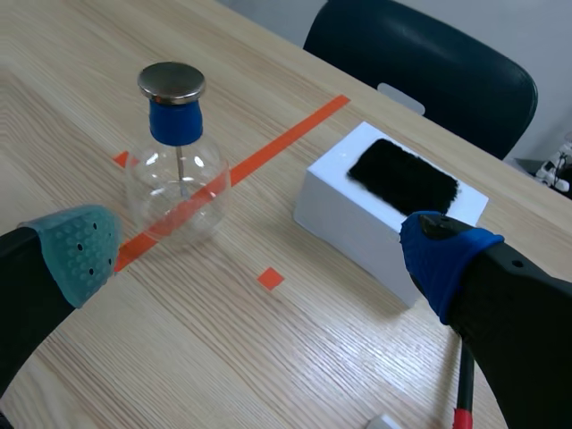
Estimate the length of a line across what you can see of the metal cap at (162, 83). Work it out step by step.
True span ≈ 4.5 cm
Edges: (138, 83), (205, 83)
Span in pixels = 205 − 138 = 67 px
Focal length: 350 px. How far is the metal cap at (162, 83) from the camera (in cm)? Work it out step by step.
Depth = focal length × true span ÷ span in pixels = 350 × 4.5 ÷ 67 = 23.5 cm
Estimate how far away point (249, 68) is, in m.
0.56
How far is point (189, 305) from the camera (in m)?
0.31
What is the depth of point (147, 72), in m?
0.25
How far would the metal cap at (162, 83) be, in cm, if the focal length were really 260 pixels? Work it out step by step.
Depth = focal length × true span ÷ span in pixels = 260 × 4.5 ÷ 67 = 17.5 cm
